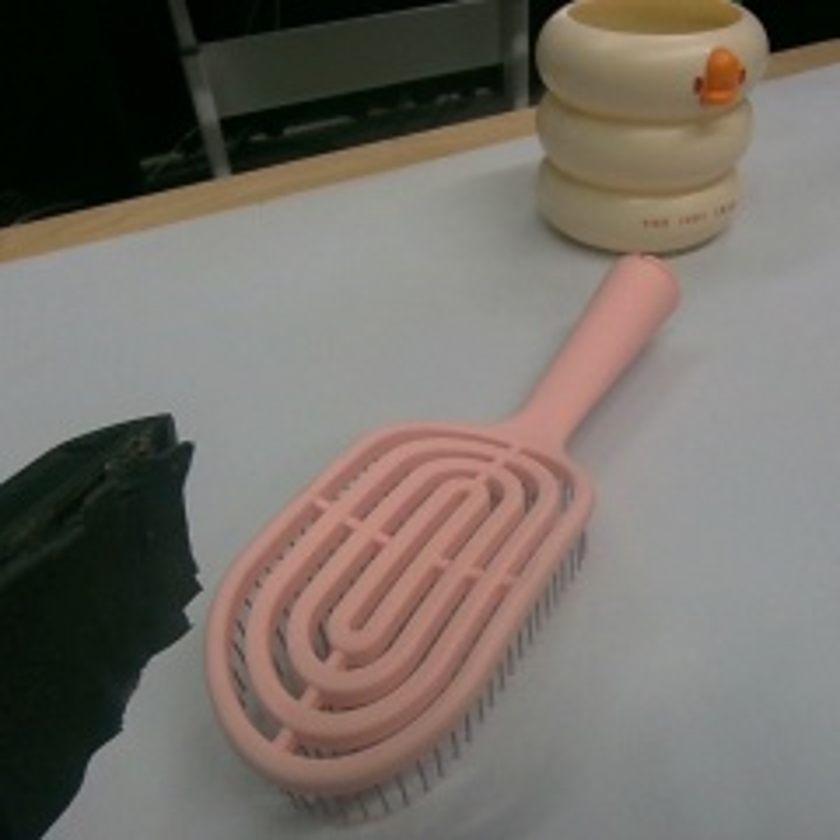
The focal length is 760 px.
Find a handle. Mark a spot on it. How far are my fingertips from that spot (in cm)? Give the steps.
Where the fingertips would meet: at (554, 471), depth ≈ 11.4 cm
Handle: at (635, 299), depth ≈ 28.3 cm
Forward = object depth - fingertip depth = 28.3 - 11.4 = 16.9 cm
Right of the fingertips ≈ 4.4 cm
Down from the fingertips ≈ -5.3 cm
Distance = √(forward² + right² + down²) = √(16.9² + 4.4² + (-5.3)²) = 18.2 cm
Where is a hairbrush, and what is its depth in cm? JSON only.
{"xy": [390, 589], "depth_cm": 18.8}
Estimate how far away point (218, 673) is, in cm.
17.2
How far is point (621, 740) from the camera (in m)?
0.189
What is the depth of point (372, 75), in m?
1.737
